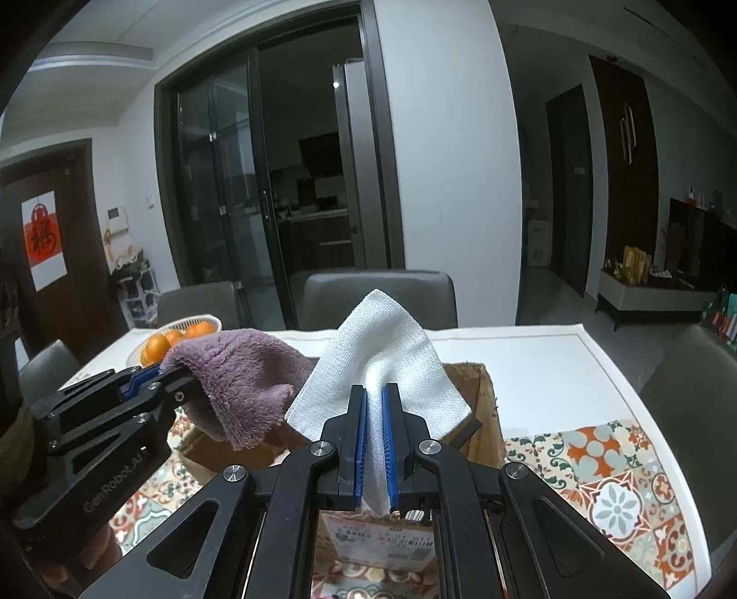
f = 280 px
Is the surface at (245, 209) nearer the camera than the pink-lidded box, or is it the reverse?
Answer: can't see any pink-lidded box
Find a white cloth and give the pixel.
Answer: (382, 355)
How far is the surface at (496, 165) located from the surface at (586, 150)? No need to be exact.
Answer: 6ft
